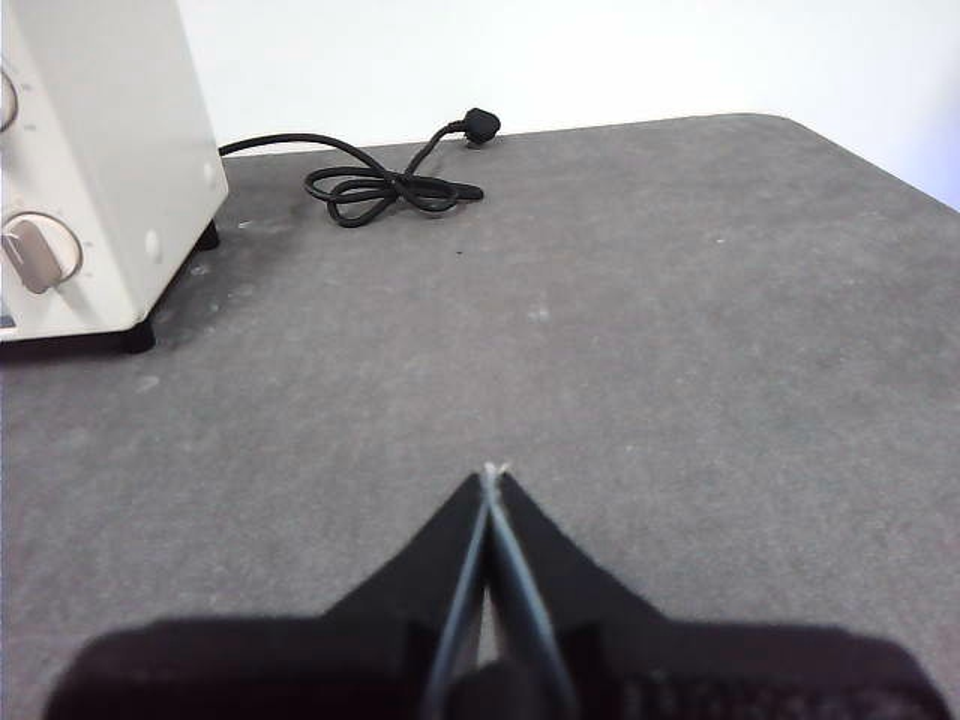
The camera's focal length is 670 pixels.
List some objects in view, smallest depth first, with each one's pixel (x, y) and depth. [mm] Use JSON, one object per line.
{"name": "white toaster oven", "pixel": [113, 174], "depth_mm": 354}
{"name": "black power cord", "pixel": [426, 194], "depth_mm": 560}

